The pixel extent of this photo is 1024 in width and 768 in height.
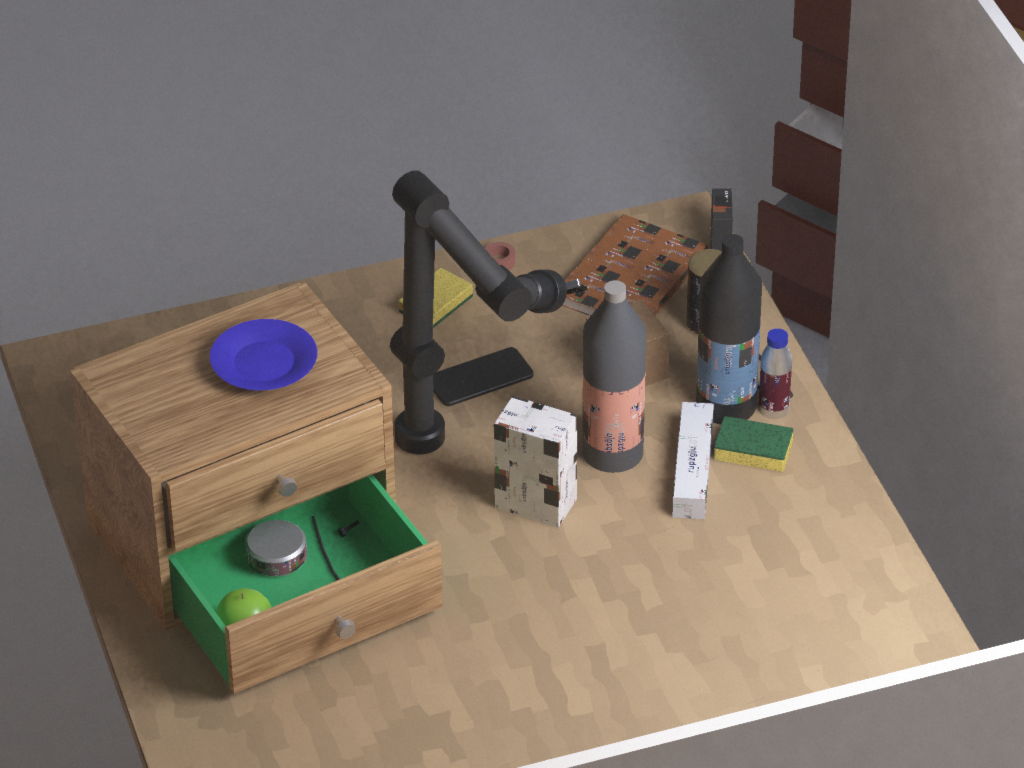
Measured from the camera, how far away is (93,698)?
247.79 inches

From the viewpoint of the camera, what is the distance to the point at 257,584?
16.953ft

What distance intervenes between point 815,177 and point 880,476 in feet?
2.759

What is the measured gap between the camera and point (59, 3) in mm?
7760

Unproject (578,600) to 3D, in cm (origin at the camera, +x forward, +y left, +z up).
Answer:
(516.3, -9.2, -29.9)

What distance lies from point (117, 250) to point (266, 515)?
2159mm

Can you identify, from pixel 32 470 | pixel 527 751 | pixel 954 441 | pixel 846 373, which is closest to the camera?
pixel 527 751

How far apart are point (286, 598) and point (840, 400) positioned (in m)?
1.348

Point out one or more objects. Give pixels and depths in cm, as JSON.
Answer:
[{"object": "book", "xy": [635, 264], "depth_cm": 566.5}]

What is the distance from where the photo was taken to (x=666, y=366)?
17.991 feet

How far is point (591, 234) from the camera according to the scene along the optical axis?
5749 mm

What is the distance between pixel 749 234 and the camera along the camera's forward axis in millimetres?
7187

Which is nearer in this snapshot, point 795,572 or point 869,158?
point 795,572

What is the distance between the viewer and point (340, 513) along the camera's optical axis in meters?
5.271

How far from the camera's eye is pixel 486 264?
513.5 cm

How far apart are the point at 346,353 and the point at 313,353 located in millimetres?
49

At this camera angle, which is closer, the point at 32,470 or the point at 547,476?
the point at 547,476

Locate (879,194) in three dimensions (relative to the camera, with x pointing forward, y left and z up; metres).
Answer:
(5.755, -0.565, 0.291)
